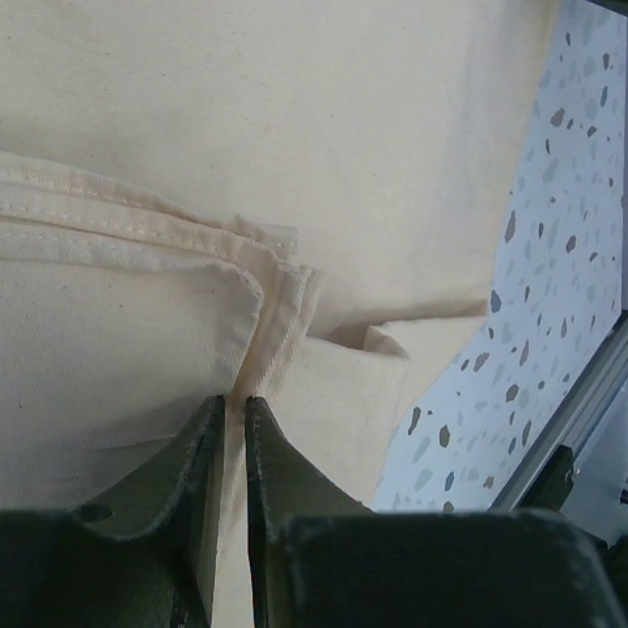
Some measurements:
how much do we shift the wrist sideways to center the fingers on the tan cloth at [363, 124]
right by 5.6 cm

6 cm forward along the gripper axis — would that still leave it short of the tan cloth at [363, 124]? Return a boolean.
true

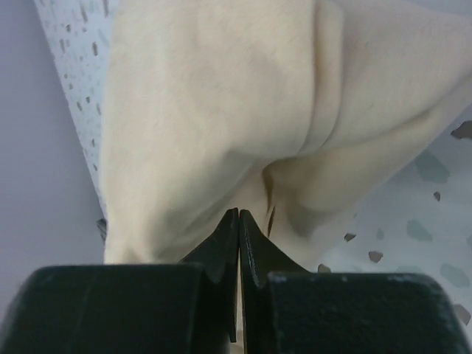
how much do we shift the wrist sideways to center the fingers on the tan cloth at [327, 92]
right by 3.8 cm

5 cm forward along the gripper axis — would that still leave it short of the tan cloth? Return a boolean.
false

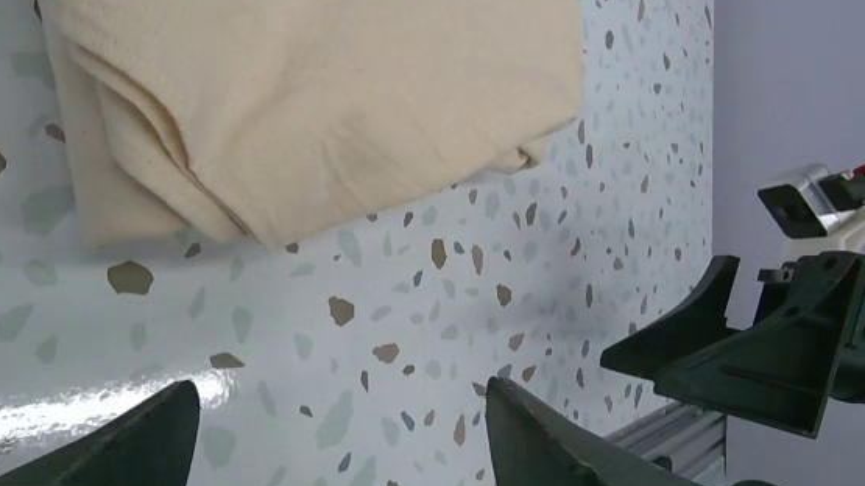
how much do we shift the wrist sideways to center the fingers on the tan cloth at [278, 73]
left by 2.5 cm

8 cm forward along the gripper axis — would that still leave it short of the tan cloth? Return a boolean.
true

